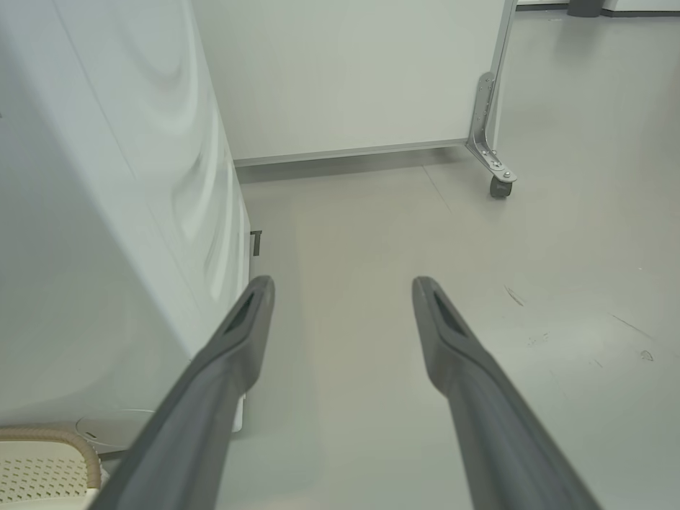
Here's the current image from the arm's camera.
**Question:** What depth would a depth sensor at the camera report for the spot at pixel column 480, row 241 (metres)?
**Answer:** Roughly 0.701 m.

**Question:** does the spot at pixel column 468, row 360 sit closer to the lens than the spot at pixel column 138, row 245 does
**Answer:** yes

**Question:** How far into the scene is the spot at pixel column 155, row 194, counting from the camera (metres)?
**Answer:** Roughly 0.257 m.

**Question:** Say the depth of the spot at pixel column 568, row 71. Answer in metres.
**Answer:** Somewhere near 1.443 m.

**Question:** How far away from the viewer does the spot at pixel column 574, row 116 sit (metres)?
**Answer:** I'd estimate 1.115 m.

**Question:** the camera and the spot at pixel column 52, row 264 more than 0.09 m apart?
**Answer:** yes

